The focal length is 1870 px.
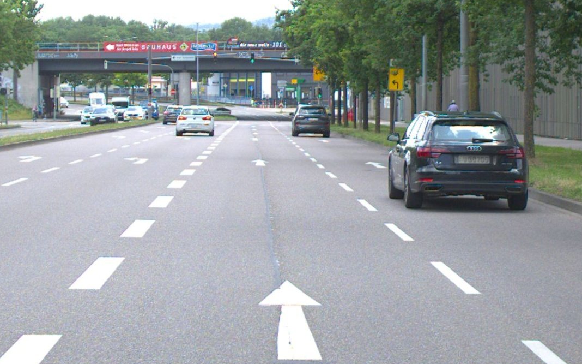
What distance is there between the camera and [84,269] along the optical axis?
16.7 metres

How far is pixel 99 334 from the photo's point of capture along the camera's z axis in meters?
12.0

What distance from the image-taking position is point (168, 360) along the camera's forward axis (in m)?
10.9

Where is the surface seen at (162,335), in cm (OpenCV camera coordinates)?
(-82, 97, 1189)

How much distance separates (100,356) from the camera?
1105cm

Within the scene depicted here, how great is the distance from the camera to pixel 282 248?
64.3 ft

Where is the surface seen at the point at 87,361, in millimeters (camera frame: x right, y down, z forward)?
(-1175, 1027, 10796)

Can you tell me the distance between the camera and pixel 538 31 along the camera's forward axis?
1782 inches

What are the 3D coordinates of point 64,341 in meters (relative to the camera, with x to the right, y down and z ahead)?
(-1.41, 0.98, 11.62)

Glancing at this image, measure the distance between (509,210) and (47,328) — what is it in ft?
52.7

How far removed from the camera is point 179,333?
1214 cm

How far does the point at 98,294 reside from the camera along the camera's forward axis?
1443 cm

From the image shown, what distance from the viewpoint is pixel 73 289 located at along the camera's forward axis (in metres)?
14.9
